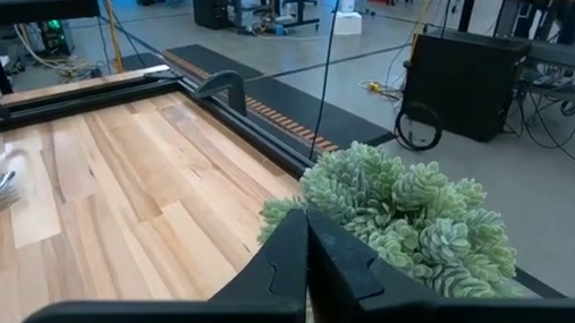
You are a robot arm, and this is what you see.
Which one is less deep in the scene, the point at (541,132) or the point at (103,278)?
=> The point at (103,278).
please estimate depth for the point at (356,99)
=> Around 2.87 meters.
Tell me: the point at (153,5) or the point at (407,74), which is nearer the camera?
=> The point at (407,74).
Quick one: depth of the point at (357,169)?
=> Around 0.22 meters.
How far does the point at (315,66) lie from the point of view of this shot?
=> Around 3.52 meters.
Calculate the distance from the point at (407,74) to the point at (315,66).
=> Around 1.33 meters.
What's the distance between the point at (541,132) and the point at (357,169)?
=> Around 2.78 meters.
